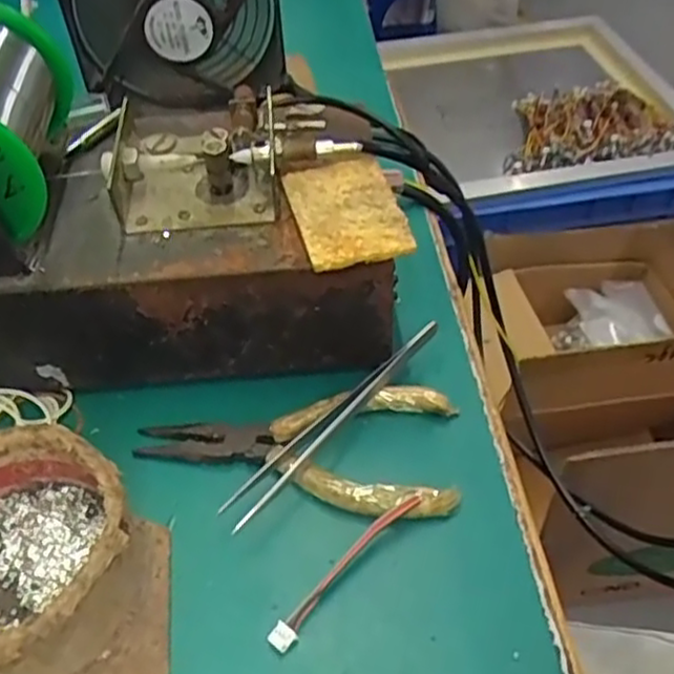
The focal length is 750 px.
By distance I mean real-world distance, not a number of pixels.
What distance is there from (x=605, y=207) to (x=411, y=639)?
2.876ft

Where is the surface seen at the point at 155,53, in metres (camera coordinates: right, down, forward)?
(-0.105, -0.165, 0.431)

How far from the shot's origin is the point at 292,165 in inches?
12.57

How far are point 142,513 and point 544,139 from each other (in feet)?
2.876

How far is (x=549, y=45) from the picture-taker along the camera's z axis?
3.333ft

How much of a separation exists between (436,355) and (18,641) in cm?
20.1

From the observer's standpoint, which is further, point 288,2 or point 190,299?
point 288,2

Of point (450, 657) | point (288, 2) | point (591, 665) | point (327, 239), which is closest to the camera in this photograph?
point (450, 657)

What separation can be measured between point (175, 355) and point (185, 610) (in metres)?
0.104

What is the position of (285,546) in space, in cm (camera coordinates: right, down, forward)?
(-2.0, 8.1, 29.1)

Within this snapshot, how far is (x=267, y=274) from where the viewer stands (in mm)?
289

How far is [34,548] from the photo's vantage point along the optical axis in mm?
280

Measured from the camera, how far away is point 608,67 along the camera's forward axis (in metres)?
1.062

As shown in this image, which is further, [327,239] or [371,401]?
[371,401]

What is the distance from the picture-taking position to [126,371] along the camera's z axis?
32.6 cm

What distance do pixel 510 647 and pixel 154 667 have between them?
0.404 feet

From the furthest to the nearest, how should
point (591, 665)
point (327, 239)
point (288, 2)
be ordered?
1. point (288, 2)
2. point (591, 665)
3. point (327, 239)

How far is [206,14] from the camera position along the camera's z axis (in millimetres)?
417

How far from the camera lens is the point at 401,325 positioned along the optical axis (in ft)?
1.169

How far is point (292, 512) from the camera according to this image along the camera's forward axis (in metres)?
0.300

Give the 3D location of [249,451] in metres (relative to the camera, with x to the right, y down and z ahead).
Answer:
(-0.036, 0.047, 0.308)

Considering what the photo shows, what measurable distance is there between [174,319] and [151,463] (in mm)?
61

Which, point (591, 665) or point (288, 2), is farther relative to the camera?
point (288, 2)
